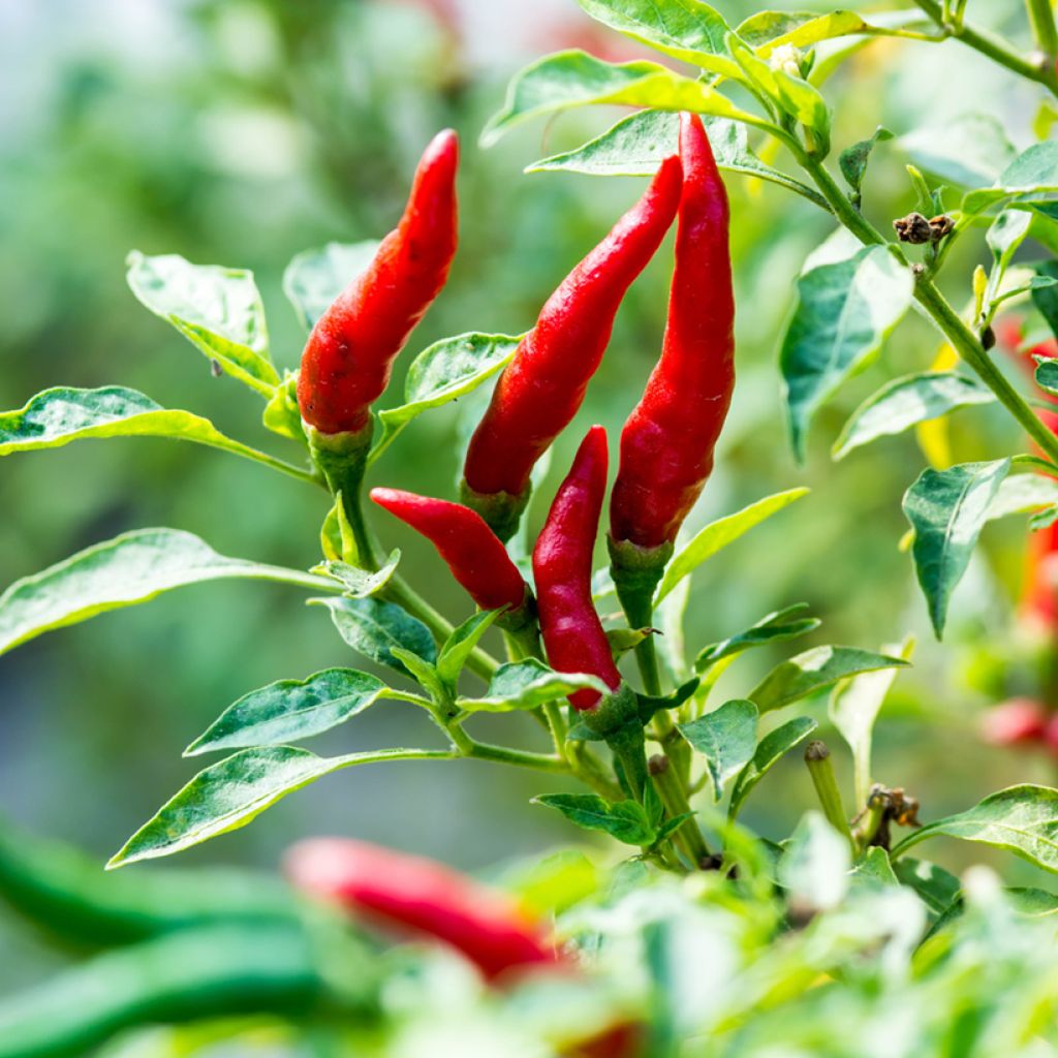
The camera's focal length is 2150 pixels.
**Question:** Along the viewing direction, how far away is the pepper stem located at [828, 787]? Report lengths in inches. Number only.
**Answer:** 10.7

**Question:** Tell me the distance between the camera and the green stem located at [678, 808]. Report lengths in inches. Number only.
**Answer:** 10.6

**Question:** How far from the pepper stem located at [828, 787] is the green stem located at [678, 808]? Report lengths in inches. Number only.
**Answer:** 0.8

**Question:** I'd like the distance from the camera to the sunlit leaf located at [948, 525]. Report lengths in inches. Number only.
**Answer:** 9.9

